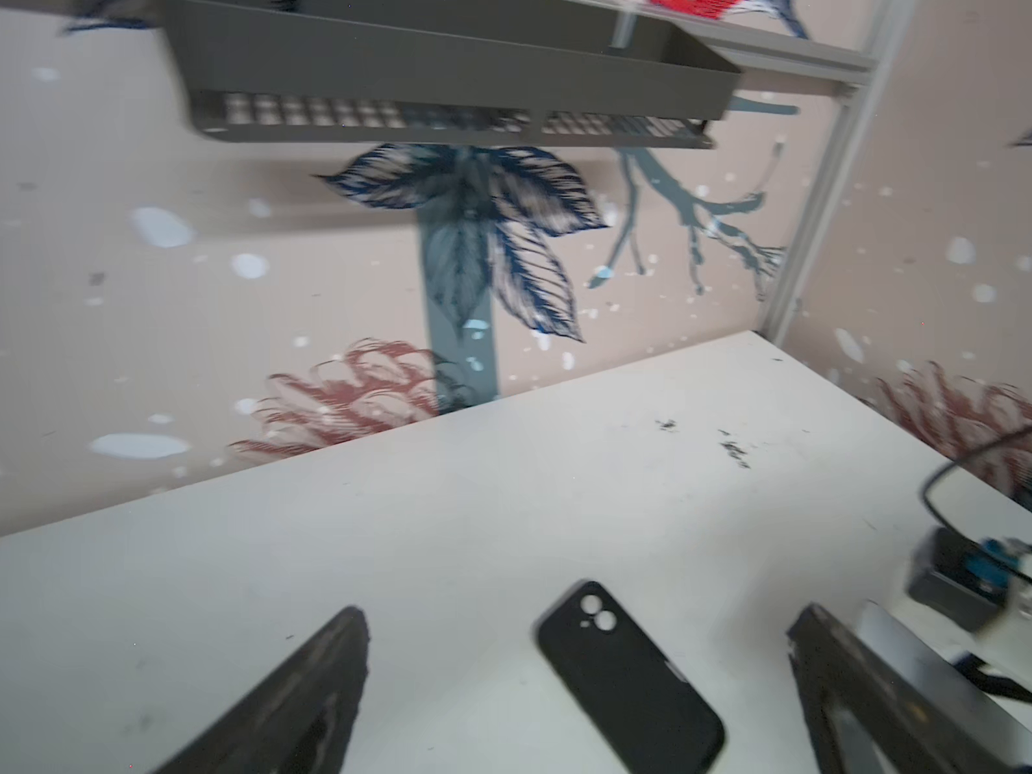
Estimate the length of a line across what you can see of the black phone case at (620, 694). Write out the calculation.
Actual size ≈ 7.4 cm
Edges: (591, 720), (665, 656)
Size in the image = √((665 - 591)² + (720 - 656)²) = 98 px
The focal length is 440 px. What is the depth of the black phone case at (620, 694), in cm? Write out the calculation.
Depth = focal length · actual size / size in the image = 440 · 7.4 / 98 = 33.2 cm
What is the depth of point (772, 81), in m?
0.597
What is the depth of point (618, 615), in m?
0.386
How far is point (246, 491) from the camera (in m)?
0.447
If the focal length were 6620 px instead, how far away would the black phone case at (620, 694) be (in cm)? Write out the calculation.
Depth = focal length · actual size / size in the image = 6620 · 7.4 / 98 = 499.9 cm
